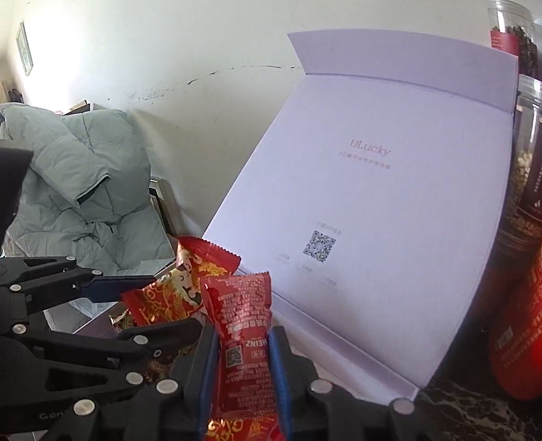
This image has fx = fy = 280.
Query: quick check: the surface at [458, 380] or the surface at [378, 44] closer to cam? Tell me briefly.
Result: Closer: the surface at [458, 380]
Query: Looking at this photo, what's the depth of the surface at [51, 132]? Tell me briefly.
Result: 53.2 cm from the camera.
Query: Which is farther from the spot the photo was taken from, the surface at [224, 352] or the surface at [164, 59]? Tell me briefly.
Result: The surface at [164, 59] is farther.
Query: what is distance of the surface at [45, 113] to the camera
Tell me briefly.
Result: It's about 54.7 cm away.
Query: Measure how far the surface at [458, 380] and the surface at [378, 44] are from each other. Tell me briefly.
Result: It's about 30.1 cm.
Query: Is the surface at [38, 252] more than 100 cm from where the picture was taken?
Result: no
